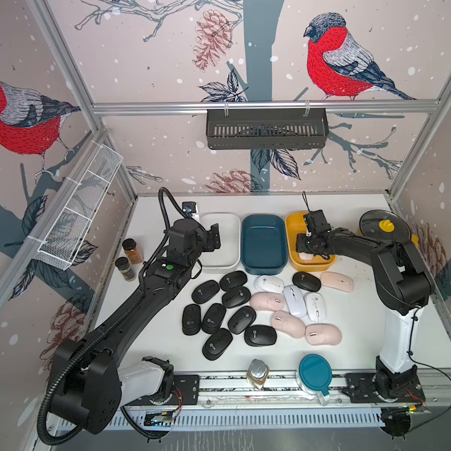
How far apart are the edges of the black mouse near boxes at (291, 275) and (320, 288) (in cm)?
10.6
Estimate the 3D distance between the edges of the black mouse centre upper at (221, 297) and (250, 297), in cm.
9.5
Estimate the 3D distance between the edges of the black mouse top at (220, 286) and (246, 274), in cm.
10.0
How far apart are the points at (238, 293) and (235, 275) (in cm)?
7.9
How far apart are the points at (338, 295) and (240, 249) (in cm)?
36.8
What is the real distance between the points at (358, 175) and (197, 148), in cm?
70.7
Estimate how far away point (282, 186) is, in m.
1.258
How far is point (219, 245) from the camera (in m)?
0.769
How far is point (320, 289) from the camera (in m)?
0.933
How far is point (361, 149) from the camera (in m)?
1.117
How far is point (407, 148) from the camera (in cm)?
109.8
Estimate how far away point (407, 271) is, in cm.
57.5
